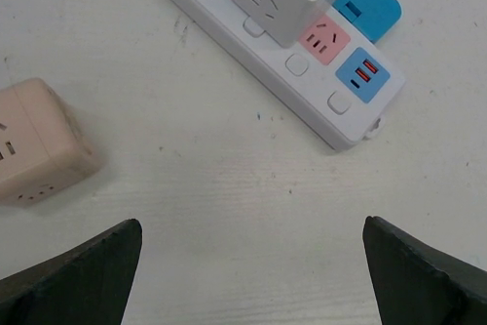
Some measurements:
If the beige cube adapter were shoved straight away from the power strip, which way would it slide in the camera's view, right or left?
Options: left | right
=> left
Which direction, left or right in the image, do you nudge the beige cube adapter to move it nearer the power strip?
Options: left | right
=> right
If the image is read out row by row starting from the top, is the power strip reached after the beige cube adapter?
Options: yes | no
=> no
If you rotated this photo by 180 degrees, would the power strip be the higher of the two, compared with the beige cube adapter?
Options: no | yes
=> no
